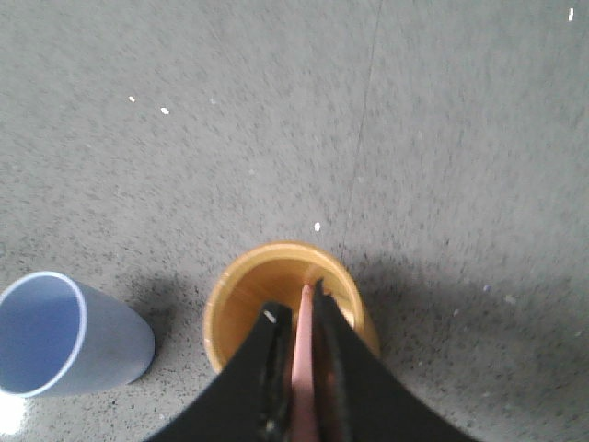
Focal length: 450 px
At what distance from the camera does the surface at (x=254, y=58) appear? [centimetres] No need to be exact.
47
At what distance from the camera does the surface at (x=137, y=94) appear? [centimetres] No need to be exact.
49
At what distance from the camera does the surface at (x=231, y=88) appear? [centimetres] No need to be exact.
46
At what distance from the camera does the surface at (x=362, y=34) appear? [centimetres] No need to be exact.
45
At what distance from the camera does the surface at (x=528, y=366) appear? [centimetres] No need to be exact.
30
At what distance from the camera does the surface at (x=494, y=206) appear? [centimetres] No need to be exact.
35
